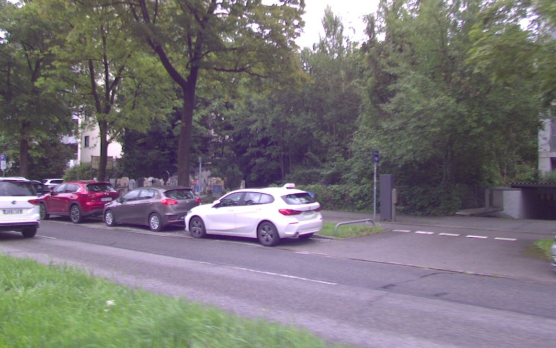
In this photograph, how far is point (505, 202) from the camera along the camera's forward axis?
2286cm

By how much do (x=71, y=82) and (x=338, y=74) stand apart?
53.4 ft

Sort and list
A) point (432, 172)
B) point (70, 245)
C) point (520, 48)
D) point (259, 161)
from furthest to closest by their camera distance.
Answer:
point (259, 161), point (432, 172), point (70, 245), point (520, 48)

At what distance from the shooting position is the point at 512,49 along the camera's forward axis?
1106 centimetres

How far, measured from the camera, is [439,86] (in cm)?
1837

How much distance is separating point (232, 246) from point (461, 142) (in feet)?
31.3

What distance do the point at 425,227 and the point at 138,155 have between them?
101 feet

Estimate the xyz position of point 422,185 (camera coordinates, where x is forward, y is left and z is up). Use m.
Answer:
(21.09, -6.17, -0.47)

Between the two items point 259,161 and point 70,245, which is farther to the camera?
point 259,161

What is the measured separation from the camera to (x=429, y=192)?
19.8 metres

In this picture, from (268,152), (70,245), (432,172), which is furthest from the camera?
(268,152)

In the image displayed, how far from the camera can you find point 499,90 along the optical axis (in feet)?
56.5

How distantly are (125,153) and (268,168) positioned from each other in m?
11.8

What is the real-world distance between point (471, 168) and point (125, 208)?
1592 centimetres

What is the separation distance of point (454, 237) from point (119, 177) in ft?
105

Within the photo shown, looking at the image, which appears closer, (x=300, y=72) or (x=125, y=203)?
(x=125, y=203)

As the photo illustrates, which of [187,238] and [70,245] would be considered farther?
[187,238]

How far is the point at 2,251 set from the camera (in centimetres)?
1011

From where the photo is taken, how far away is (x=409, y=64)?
18807 mm

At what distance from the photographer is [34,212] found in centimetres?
1119

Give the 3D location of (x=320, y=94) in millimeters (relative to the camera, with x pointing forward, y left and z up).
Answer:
(33879, -2936, 5417)

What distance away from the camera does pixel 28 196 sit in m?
11.1

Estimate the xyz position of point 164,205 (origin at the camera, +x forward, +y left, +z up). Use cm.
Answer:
(1505, 364, -97)
